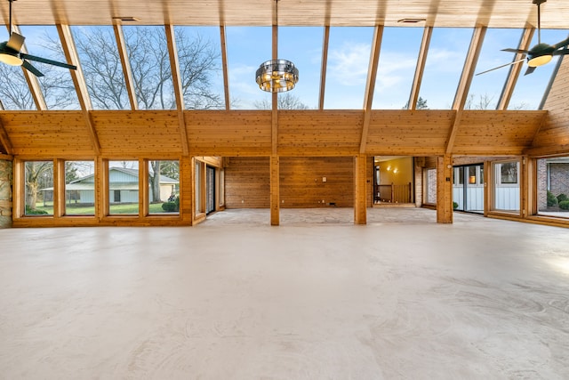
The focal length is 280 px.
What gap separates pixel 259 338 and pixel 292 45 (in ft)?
21.4

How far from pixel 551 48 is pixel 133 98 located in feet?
29.2

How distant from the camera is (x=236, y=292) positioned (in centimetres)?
312

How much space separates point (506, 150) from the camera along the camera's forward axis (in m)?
8.55

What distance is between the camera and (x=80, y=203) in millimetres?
8688

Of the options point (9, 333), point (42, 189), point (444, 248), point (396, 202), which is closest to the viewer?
point (9, 333)

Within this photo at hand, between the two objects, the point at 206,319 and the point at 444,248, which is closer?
the point at 206,319

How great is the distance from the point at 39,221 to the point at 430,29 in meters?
11.8

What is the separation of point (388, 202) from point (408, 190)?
1.36 meters

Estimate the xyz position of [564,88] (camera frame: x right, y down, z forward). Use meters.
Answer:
(7.36, -2.66, 7.27)

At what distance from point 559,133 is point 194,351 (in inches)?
412

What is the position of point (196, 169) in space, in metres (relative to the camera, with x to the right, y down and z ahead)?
(-2.97, -0.69, 9.29)

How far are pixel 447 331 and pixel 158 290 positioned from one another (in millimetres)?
2942

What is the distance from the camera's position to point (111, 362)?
75.2 inches

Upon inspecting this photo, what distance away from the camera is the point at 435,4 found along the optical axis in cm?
532

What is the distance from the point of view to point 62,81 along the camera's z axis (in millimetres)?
7344

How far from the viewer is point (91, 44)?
6766 mm

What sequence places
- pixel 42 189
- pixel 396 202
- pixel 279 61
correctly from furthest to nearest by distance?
1. pixel 396 202
2. pixel 42 189
3. pixel 279 61

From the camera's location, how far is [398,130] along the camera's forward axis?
802cm

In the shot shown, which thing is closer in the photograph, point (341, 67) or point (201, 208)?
point (341, 67)

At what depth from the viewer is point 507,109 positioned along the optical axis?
7871 mm

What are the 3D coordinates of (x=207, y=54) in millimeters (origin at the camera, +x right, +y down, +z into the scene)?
(-1961, -3445, 7062)

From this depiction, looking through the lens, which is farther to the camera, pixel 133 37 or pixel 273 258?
pixel 133 37
